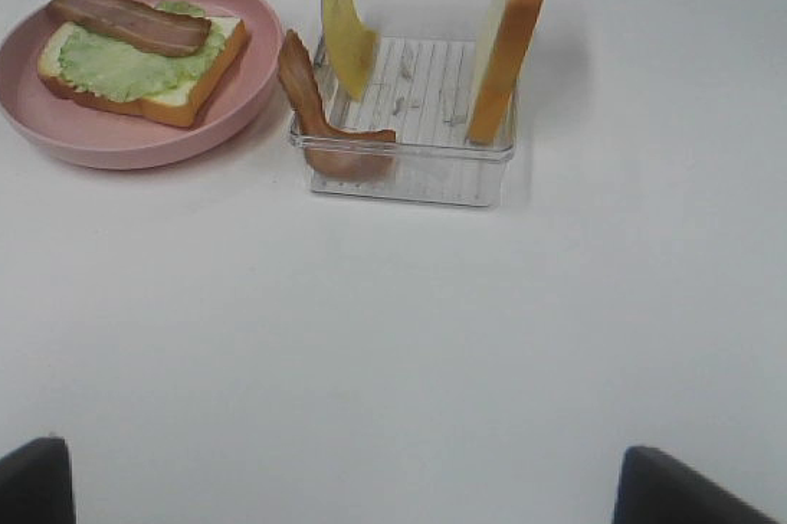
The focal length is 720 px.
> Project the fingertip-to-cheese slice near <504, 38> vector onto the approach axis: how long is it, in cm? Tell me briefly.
About 33.4 cm.
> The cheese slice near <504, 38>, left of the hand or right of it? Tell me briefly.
For the cheese slice near <504, 38>, it's right.
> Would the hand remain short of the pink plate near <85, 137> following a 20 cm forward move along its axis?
yes
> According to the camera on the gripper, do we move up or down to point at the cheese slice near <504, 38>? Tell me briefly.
Go up to aim at the cheese slice near <504, 38>.
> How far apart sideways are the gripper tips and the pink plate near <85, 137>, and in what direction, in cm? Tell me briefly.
That's 17.2 cm to the left.
